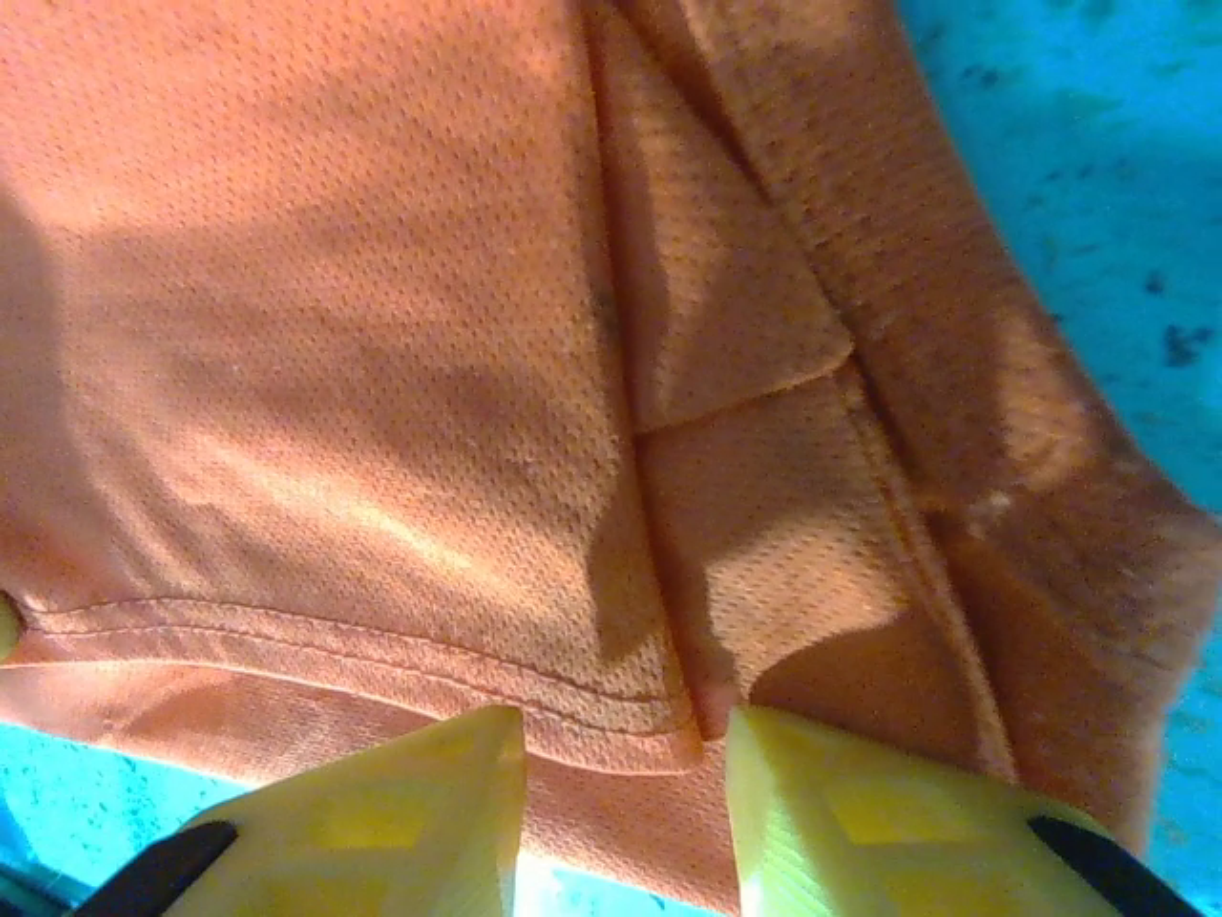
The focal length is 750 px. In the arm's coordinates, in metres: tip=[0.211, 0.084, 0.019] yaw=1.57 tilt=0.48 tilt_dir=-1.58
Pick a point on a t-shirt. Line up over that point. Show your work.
T-shirt: at (344, 383)
Spot straight below the gripper: (625, 743)
Offset right in the picture ≈ -0.036 m
Offset up in the picture ≈ 0.043 m
Picture right, in the arm's axes = (cos(yaw), sin(yaw)) = (cos(1.57), sin(1.57)) = (0.001, 1.000)
Picture up, in the arm's axes = (-sin(yaw), cos(yaw)) = (-1.000, 0.001)
Move = offset right × picture right + offset up × picture up = -0.036 × (0.001, 1.000) + 0.043 × (-1.000, 0.001) = (-0.043, -0.036) m
Goal = tip + move = (0.211, 0.084) + (-0.043, -0.036) = (0.168, 0.048) m
Distance to move = √((-0.043)² + (-0.036)²) = 0.056 m
Lined up to begin with (within 0.02 m)? 0.056 ≥ 0.02, so no
